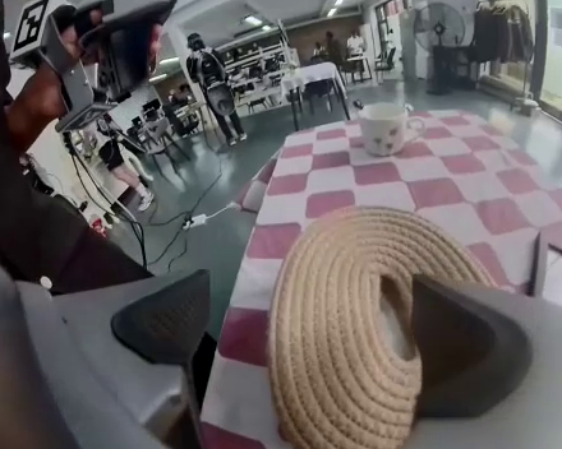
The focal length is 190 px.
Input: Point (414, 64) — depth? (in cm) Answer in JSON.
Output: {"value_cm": 272}
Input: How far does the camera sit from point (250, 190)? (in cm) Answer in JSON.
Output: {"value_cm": 62}
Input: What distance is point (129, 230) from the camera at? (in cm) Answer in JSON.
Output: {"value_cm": 232}
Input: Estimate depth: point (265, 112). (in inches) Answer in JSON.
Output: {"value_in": 159}
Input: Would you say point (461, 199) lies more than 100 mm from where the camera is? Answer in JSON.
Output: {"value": true}
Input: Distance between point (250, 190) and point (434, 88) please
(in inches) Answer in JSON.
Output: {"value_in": 149}
